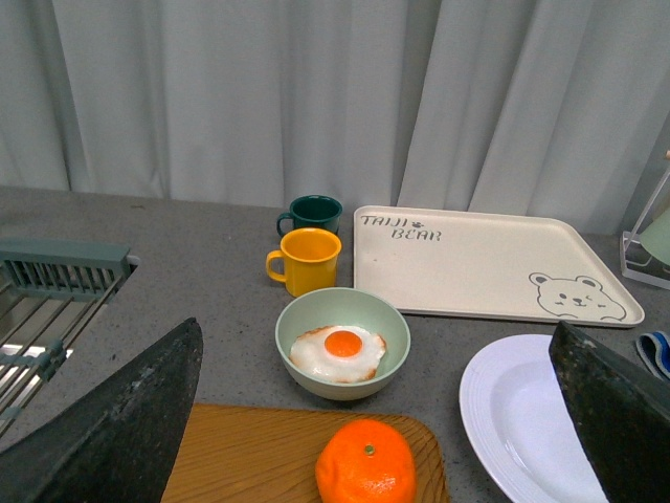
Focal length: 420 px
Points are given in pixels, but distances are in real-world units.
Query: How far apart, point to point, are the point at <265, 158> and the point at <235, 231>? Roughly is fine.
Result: 13 cm
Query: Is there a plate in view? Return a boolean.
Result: true
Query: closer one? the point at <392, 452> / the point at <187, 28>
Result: the point at <392, 452>
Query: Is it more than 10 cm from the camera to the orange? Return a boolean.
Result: true
